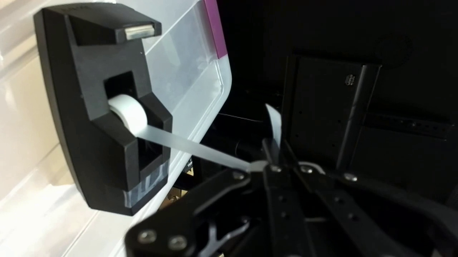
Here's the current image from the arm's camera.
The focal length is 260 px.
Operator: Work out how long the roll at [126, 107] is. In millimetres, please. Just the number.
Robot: 33
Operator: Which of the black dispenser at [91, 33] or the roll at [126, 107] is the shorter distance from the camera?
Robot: black dispenser
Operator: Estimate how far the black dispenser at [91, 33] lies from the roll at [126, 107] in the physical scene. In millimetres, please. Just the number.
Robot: 60
